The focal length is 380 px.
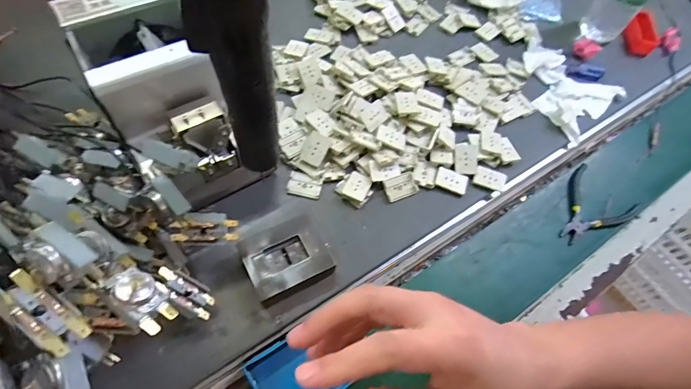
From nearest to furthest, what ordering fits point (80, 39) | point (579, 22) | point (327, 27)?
point (80, 39) < point (327, 27) < point (579, 22)

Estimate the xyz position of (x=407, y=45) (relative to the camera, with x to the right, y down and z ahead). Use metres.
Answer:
(0.092, -0.218, 0.563)

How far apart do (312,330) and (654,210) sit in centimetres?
55.1

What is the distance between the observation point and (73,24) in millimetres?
336

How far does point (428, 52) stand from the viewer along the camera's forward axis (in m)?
0.56

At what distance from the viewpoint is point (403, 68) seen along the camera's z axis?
0.52 metres

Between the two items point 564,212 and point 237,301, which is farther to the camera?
point 564,212

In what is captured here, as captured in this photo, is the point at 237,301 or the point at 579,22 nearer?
the point at 237,301

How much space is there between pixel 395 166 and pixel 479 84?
0.18 m

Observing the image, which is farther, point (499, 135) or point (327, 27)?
point (327, 27)

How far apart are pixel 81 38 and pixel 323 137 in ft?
0.81

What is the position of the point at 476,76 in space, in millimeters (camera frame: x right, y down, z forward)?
(181, -164, 532)

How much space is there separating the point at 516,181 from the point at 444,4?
32.6cm

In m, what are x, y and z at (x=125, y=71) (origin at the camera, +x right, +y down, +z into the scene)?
(-0.181, -0.101, 0.316)

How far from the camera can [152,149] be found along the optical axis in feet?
1.06

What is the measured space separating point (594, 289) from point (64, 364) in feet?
1.71

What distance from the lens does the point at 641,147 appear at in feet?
2.02

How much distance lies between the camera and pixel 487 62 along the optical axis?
1.815 ft

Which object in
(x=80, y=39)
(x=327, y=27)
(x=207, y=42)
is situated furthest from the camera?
(x=327, y=27)

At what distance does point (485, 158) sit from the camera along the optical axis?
473mm

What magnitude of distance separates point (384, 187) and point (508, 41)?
33.7cm

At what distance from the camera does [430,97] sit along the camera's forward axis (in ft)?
1.63

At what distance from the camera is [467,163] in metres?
0.47
